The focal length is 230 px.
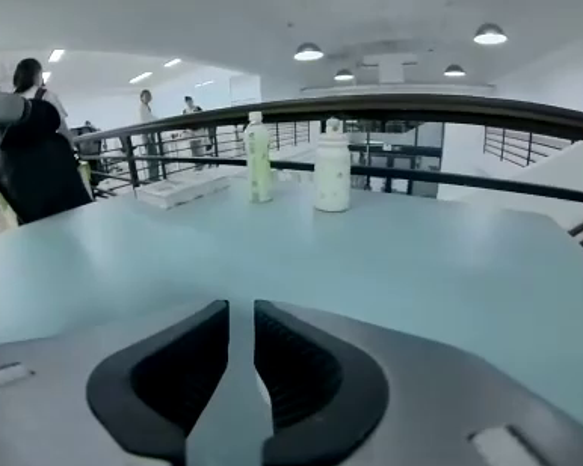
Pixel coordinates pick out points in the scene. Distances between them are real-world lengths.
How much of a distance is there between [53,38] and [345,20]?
5.135 m

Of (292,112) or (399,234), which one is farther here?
(292,112)

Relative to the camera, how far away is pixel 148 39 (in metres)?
2.184

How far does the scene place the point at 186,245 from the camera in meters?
0.381

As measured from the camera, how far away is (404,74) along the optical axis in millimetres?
5227

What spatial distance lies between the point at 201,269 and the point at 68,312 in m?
0.194

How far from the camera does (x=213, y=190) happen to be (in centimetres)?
65.0

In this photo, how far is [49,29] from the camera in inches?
39.81

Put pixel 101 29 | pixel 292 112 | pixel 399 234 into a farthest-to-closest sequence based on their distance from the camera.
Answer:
pixel 101 29
pixel 292 112
pixel 399 234

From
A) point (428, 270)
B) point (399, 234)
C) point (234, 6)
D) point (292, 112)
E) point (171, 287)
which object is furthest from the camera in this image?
point (234, 6)

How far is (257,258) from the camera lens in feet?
1.176

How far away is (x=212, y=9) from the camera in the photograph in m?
2.449

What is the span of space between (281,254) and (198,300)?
150 mm

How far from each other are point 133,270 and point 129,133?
144.7 centimetres

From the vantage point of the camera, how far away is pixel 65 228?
1.307ft

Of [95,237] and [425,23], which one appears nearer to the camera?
[95,237]

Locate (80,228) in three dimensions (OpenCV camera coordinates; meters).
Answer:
(-0.491, 0.013, 0.404)

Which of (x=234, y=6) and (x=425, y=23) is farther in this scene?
(x=425, y=23)

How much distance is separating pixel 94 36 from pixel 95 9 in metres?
0.377

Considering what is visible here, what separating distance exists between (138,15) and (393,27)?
511.4cm

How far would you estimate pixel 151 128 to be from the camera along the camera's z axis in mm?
1090

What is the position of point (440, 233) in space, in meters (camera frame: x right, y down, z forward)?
(0.293, 0.009, 0.434)

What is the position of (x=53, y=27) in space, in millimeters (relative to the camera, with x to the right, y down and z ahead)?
(-2726, -2331, 1045)
